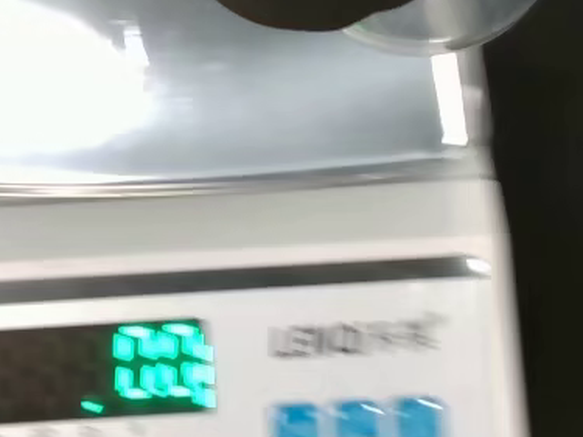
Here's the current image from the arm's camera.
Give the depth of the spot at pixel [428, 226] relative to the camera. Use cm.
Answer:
25.4 centimetres.
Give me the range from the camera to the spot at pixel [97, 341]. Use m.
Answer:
0.256 metres.
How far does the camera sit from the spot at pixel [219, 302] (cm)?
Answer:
25.5 centimetres.
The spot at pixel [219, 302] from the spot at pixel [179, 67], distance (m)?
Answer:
0.067 metres.
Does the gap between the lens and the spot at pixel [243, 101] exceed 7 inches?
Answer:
Yes.
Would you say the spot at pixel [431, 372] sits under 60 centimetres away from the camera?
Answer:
Yes.
